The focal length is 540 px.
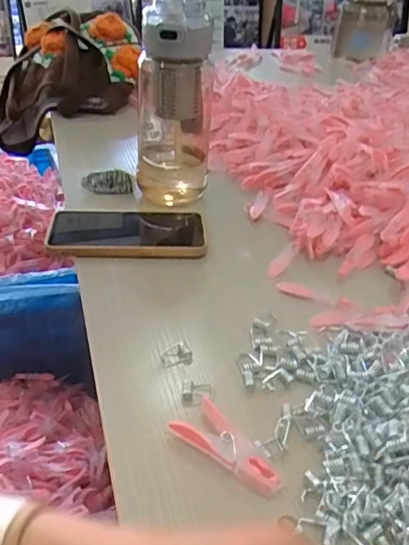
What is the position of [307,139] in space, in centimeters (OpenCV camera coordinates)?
(12.7, -16.4, 68.4)

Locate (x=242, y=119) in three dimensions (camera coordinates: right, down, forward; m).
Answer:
(0.052, -0.211, 0.761)

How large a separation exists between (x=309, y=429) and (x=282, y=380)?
0.048 meters

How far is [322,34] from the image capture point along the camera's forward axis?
241.2 centimetres

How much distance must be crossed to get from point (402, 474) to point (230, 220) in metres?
0.328

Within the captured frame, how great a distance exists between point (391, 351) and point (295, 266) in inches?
5.58

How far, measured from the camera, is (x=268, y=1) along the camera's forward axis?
94.24 inches

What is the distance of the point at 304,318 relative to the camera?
46.5cm

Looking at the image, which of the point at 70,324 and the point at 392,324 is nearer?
the point at 392,324

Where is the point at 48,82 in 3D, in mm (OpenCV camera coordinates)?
(-232, -282, 808)

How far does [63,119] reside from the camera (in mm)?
819

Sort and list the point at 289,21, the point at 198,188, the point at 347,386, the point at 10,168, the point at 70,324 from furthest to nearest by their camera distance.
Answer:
the point at 289,21 > the point at 10,168 > the point at 70,324 > the point at 198,188 > the point at 347,386

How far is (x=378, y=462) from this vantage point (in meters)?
0.342

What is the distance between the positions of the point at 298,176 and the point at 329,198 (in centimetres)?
6.5

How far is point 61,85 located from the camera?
2.617 feet

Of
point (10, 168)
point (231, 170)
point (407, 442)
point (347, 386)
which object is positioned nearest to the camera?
point (407, 442)

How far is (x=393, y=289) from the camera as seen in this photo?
1.660 feet

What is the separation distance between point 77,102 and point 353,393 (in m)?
0.617

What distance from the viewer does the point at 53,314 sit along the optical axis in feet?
3.387

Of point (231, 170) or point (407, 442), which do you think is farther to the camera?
point (231, 170)

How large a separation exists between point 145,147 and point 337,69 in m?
0.756

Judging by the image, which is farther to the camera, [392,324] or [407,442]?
[392,324]

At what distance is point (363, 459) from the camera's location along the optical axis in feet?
1.127
